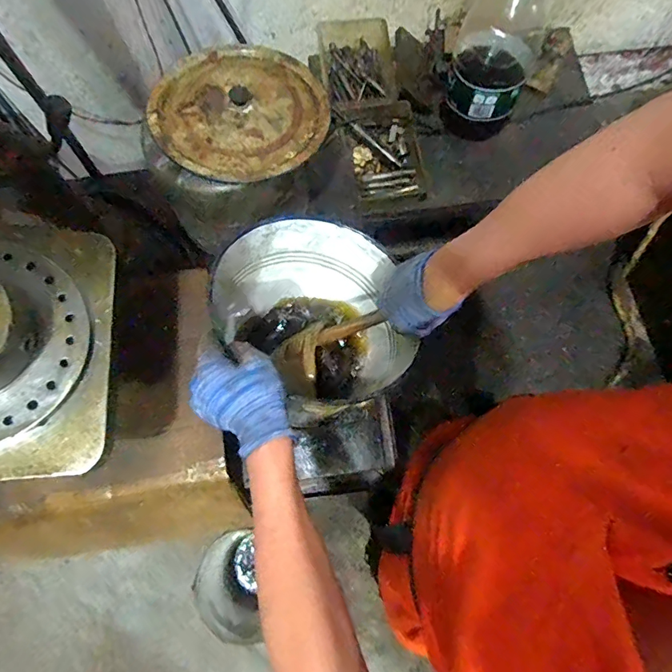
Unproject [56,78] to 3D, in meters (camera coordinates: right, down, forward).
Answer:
(-0.620, -0.573, 0.978)

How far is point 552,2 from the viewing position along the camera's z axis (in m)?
1.264

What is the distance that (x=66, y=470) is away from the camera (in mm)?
438

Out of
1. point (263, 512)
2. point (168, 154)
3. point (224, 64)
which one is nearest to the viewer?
point (263, 512)

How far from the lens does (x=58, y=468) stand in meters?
0.440

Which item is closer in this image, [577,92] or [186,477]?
[186,477]

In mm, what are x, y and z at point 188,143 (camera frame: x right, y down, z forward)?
(-206, -268, 614)

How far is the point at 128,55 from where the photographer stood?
964 mm

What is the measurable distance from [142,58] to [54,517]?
0.969 m

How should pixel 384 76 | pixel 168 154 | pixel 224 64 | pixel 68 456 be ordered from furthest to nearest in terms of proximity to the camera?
pixel 384 76 → pixel 224 64 → pixel 168 154 → pixel 68 456

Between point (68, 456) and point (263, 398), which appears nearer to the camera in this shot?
point (263, 398)

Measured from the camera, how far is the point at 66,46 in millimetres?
926

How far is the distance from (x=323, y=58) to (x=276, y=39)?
0.220 meters

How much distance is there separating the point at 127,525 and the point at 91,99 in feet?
3.176

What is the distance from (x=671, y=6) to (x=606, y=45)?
0.176m

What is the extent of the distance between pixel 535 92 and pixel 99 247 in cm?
112.9

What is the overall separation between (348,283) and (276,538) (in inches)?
14.20

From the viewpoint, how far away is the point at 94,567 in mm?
1270

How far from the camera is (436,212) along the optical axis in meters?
1.016

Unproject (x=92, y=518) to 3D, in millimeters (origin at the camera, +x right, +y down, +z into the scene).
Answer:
(-373, 280, 675)

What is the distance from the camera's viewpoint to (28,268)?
0.471 meters

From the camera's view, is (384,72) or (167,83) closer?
(167,83)

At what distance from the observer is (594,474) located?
259 millimetres
